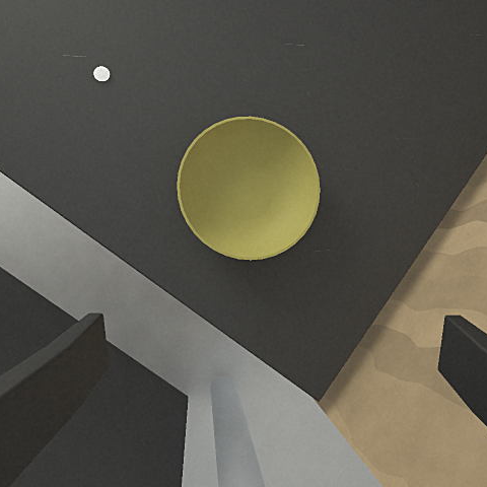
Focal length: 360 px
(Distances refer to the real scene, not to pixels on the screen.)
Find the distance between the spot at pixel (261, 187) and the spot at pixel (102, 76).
0.243 m.
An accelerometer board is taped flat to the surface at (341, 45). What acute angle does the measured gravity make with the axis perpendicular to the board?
0°.
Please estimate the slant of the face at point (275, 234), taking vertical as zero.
47°.
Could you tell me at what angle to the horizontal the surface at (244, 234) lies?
33°.
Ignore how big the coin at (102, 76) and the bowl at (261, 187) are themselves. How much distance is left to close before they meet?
0.145 m.
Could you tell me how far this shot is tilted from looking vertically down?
7°.
